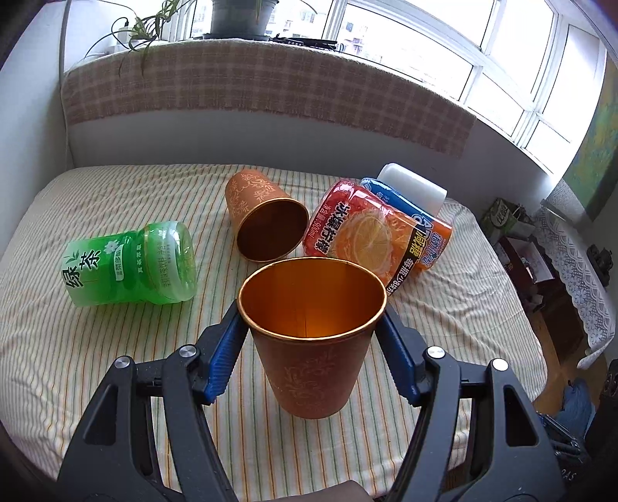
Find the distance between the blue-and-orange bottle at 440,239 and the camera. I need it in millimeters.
235 mm
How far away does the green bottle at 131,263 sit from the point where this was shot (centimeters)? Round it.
13 cm
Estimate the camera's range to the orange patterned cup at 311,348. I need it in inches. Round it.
3 in
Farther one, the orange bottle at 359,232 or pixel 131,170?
Pixel 131,170
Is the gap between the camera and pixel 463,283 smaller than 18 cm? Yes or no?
No
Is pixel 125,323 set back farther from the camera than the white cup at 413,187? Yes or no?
No
